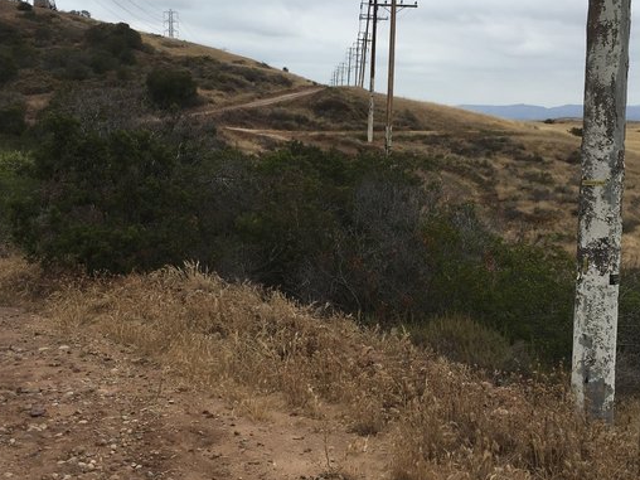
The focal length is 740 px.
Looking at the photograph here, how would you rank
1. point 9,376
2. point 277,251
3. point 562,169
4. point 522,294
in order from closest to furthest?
point 9,376, point 522,294, point 277,251, point 562,169

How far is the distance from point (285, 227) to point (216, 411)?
15.3ft

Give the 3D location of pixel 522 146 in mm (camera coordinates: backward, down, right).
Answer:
(-45678, -5812, 12614)

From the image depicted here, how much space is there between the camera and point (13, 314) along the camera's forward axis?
7.45 metres

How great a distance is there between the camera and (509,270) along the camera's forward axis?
8480 millimetres

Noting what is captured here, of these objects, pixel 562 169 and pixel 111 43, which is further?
pixel 111 43

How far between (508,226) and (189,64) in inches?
1579

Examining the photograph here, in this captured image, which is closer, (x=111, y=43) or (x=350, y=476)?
(x=350, y=476)

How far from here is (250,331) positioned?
658 cm

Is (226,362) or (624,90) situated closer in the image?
(624,90)

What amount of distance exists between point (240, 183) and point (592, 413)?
6.99m

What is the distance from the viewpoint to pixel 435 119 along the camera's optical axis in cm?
5436

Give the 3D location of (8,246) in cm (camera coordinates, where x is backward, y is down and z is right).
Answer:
(-991, 8, -413)

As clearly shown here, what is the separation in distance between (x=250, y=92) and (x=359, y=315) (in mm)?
46062

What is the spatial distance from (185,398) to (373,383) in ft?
4.53

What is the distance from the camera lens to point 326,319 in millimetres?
7605

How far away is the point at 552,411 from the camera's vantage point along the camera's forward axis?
4659 millimetres

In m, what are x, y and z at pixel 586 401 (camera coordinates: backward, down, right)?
(-4.81, 1.07, 1.76)

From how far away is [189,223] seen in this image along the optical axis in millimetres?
9189

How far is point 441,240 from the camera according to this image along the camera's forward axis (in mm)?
9223

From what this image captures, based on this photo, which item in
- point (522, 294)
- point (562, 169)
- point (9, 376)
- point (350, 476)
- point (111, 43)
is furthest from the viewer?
point (111, 43)

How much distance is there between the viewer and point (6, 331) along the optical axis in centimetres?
680

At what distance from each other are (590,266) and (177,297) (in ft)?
13.5
